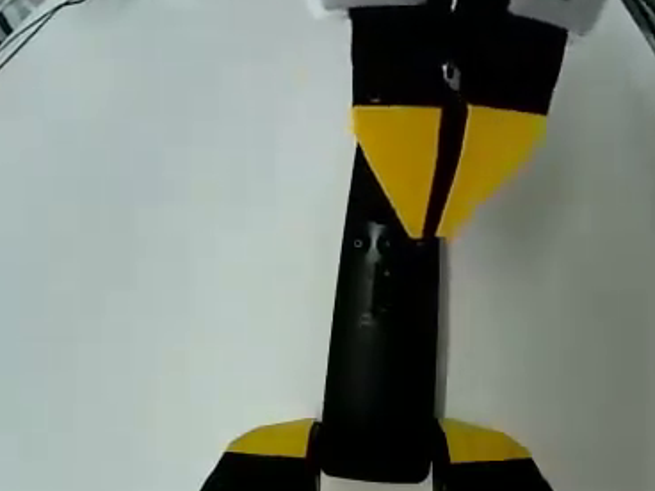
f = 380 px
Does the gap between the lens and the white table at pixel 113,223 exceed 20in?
nope

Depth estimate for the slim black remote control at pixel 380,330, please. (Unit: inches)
Looks like 5.0in.

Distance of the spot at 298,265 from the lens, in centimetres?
15.8cm.

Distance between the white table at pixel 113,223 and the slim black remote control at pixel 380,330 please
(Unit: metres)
That's roughly 0.158m.

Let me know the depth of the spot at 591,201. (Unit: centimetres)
Its depth is about 14.5cm.

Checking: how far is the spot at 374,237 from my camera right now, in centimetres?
14.1cm or so.

